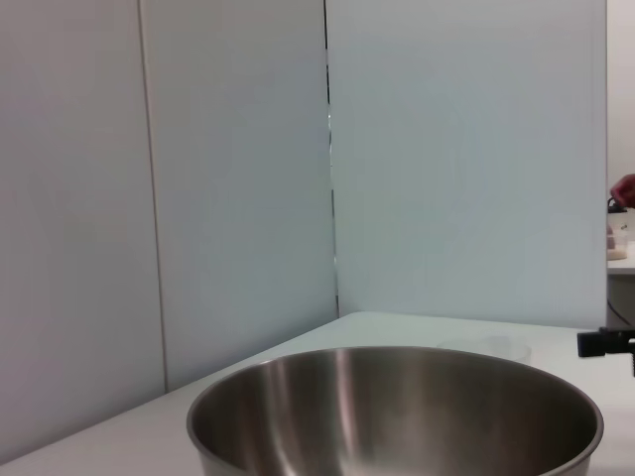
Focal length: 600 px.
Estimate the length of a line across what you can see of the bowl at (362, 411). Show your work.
Physical size ≈ 21.2 cm
Edges: (190, 411), (598, 411)
Size in the image = 598 - 190 = 408 px
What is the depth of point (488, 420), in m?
0.389
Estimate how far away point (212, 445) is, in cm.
33.3
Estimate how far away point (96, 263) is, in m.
0.567
